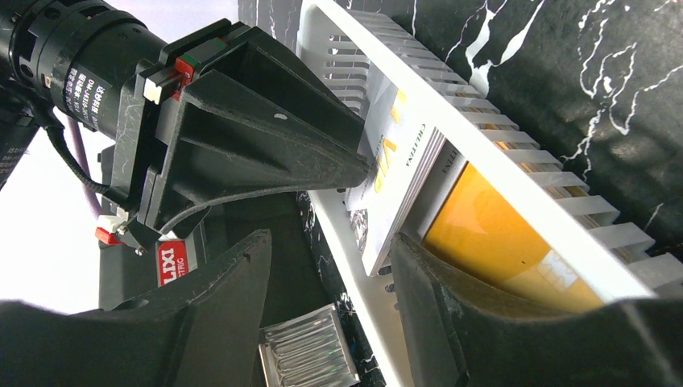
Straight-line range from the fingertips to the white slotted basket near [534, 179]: 92 mm.
